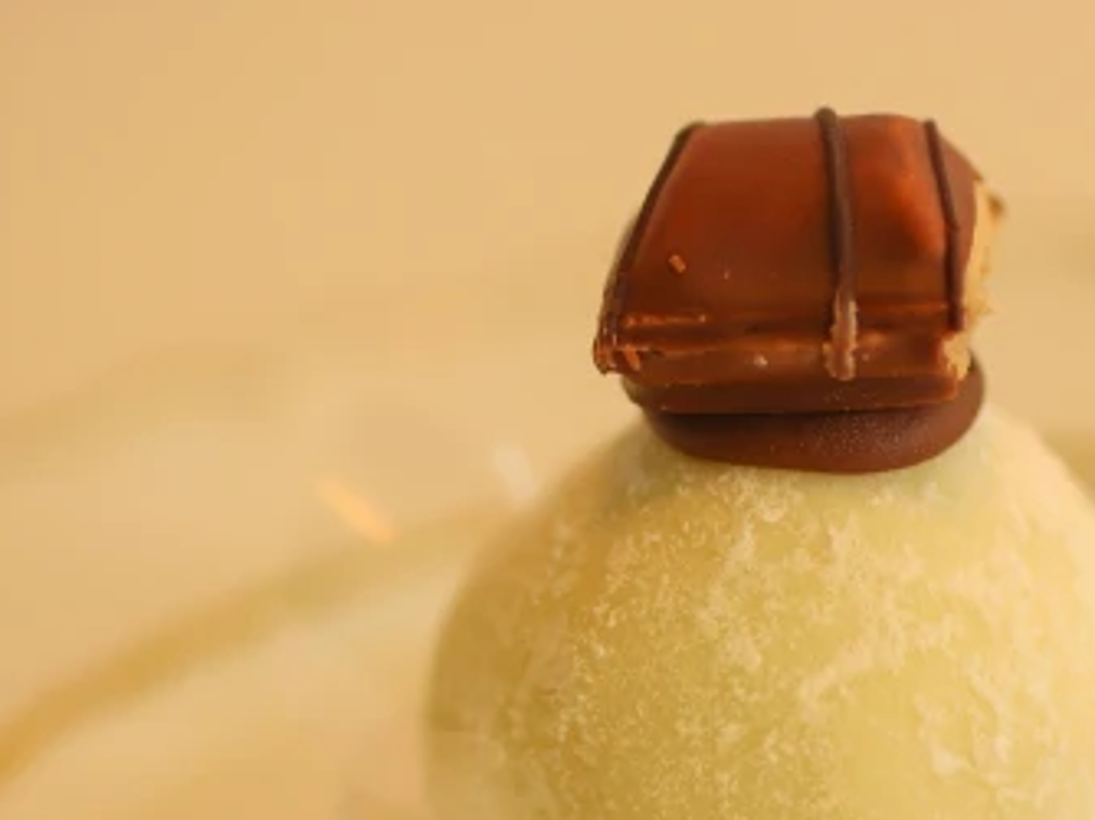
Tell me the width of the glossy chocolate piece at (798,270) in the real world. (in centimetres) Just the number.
1.9

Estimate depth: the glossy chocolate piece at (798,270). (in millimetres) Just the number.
173

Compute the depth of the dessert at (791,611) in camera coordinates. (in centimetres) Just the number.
17.9

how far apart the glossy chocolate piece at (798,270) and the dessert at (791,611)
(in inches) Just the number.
0.7

